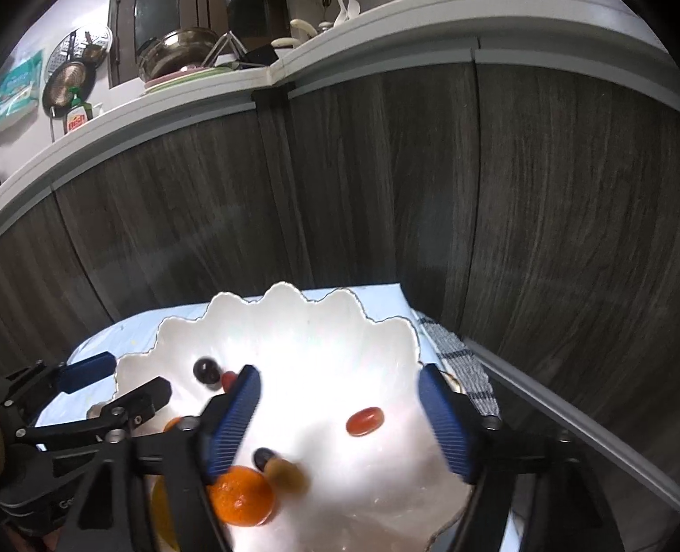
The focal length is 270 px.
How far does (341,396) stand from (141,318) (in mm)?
355

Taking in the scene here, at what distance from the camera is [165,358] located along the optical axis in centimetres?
21.6

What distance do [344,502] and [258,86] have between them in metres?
0.574

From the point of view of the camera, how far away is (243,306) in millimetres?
253

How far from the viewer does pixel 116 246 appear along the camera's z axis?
1.170ft

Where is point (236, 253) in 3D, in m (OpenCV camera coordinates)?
(-0.204, -0.047, 0.514)

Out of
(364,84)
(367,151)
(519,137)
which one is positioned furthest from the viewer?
(367,151)

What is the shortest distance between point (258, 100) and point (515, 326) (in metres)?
0.536

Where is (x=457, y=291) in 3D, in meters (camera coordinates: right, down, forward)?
(0.140, 0.017, 0.302)

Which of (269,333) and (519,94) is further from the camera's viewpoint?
(269,333)

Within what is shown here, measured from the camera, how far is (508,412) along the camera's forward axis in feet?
0.929

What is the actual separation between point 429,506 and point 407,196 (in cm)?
30.1

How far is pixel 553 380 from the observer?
215 mm

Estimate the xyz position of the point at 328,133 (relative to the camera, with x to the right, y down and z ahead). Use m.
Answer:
(-0.016, -0.215, 0.370)

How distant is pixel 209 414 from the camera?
0.245ft

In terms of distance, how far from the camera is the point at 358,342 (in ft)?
0.715

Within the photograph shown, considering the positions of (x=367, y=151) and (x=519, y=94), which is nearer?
(x=519, y=94)

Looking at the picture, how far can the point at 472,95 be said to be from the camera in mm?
182

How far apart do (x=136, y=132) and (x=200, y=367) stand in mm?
394

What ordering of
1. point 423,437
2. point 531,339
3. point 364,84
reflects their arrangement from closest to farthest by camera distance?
point 423,437, point 531,339, point 364,84

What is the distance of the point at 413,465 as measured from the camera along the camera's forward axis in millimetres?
137

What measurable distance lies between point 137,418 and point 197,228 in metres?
0.415

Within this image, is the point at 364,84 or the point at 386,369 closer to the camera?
the point at 386,369
